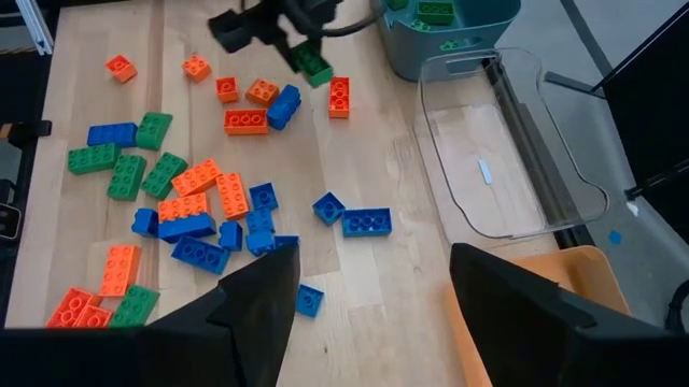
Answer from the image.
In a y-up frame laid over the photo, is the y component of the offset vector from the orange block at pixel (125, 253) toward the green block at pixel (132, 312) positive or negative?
Negative.

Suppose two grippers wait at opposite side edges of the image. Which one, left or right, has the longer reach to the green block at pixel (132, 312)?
Right.

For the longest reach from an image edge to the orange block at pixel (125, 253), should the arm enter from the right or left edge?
Right.

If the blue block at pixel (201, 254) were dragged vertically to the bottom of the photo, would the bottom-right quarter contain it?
No.

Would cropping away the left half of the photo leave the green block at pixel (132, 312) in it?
No.

